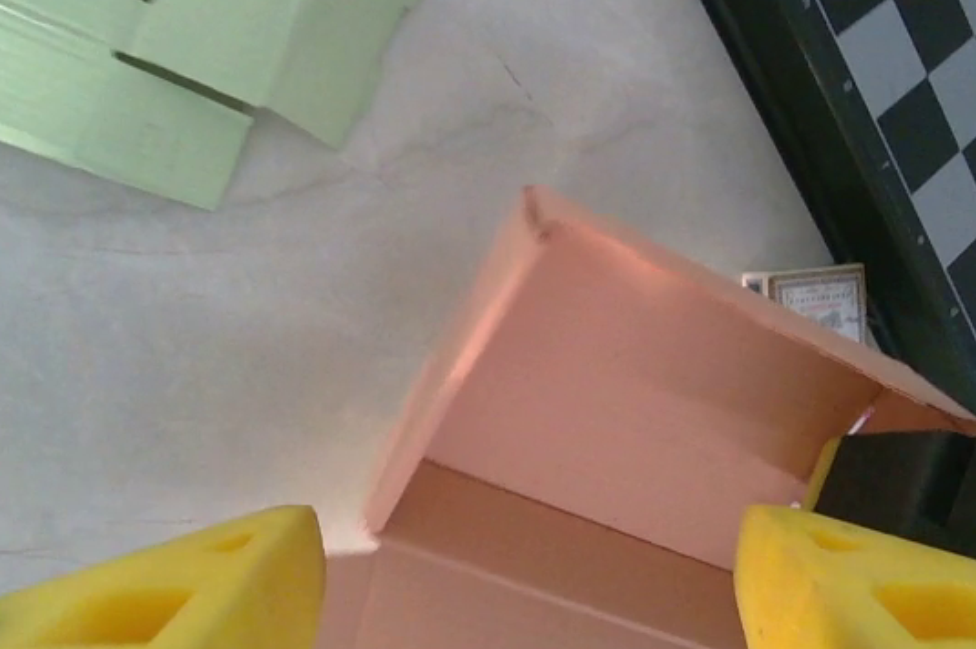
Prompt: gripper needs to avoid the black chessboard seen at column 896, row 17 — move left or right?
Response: Left.

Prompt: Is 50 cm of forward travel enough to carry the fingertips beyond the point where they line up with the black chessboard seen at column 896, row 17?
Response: Yep.

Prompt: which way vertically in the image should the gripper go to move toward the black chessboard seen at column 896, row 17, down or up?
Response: Up.

